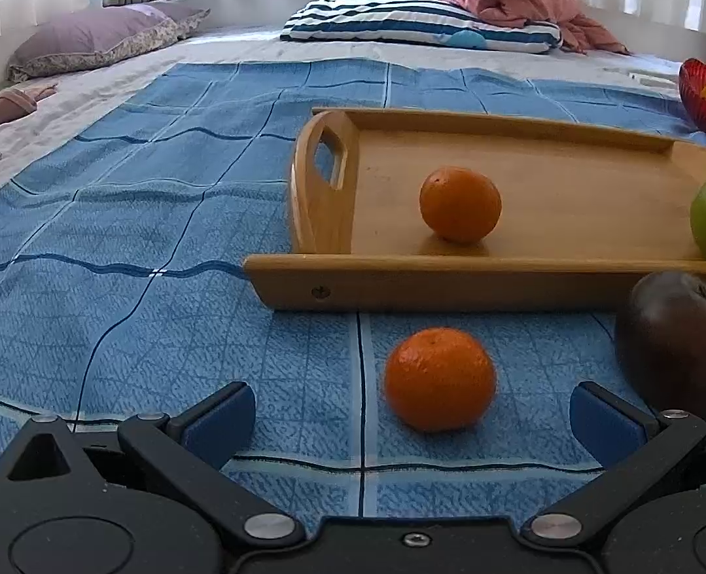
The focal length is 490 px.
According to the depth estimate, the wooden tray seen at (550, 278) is 20.1 centimeters from the camera.
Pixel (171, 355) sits 18.8 centimeters from the camera.
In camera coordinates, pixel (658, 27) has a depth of 143.2 centimeters.
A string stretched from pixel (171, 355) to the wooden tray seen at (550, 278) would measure 16.4 centimeters.
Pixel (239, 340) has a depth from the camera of 19.8 centimeters.
